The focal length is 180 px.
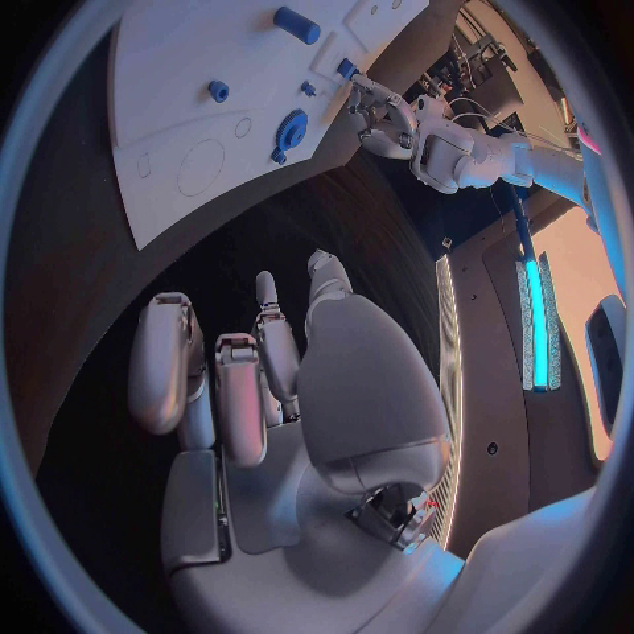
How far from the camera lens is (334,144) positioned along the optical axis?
433 mm

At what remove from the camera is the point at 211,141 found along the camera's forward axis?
0.445 feet

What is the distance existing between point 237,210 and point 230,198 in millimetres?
49

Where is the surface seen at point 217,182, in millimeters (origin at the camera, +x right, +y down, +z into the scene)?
(-127, -144, 194)

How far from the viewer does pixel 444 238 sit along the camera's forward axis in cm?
217.9

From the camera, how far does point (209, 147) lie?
0.138m

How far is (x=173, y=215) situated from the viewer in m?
0.165

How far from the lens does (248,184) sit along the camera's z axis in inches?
10.96

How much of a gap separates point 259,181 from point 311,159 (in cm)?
18.7

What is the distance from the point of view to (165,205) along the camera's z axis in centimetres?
14.2

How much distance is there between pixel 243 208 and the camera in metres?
0.327

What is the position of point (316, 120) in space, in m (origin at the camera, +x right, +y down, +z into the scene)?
(0.008, -0.293, 0.256)

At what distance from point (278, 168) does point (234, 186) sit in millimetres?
110

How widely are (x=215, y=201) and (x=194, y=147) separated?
0.118 m

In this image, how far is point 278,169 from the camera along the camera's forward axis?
32.2 centimetres

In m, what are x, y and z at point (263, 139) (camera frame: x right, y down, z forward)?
(-0.068, -0.201, 0.199)
